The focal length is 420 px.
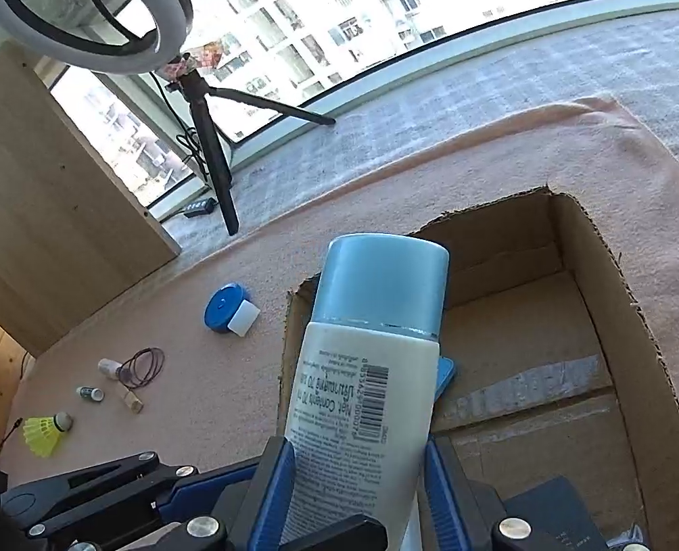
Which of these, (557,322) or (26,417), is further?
(26,417)

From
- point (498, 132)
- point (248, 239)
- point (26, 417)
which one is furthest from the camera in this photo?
point (26, 417)

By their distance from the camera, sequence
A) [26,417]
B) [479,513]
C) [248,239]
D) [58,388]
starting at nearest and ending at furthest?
1. [479,513]
2. [248,239]
3. [58,388]
4. [26,417]

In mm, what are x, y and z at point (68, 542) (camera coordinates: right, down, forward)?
(-94, 85, 97)

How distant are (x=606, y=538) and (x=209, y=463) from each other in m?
0.277

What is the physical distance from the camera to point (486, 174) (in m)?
0.316

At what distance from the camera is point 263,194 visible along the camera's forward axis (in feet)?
1.661

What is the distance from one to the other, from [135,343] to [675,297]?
1.755ft

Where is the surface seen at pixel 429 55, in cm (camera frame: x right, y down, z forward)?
(11.2, -29.1, 48.3)

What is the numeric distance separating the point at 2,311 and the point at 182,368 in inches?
24.13

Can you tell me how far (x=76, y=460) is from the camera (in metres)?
0.412

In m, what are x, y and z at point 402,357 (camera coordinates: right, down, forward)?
(0.017, 0.022, 0.111)

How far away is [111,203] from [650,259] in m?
0.576

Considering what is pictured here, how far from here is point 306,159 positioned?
50.4cm

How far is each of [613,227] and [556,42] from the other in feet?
1.051

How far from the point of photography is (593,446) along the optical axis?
0.161 meters

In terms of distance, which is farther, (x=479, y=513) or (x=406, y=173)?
(x=406, y=173)

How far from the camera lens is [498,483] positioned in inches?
6.93

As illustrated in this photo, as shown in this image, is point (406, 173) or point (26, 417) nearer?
point (406, 173)

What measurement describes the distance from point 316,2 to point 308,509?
1.823ft

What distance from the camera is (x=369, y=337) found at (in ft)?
0.372

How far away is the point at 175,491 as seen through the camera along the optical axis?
0.122 meters

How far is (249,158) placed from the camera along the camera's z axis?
0.584 meters
